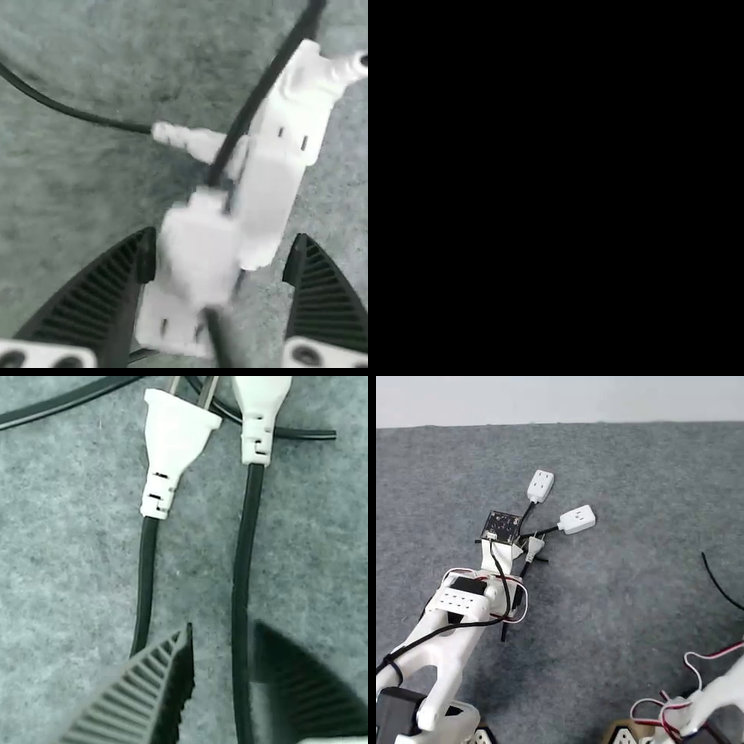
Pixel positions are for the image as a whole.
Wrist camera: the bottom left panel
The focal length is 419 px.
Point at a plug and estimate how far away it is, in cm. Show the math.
Pixel: (176, 439)
Edges: (145, 430), (210, 432)
Size in pixels = √((210 − 145)² + (432 − 430)²) = 65 px
Real size ≈ 1.8 cm
Depth = focal length × real size ÷ size in pixels = 419 × 1.8 ÷ 65 = 11.6 cm
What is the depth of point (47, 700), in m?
0.123
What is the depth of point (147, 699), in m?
0.089
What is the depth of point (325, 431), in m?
0.117
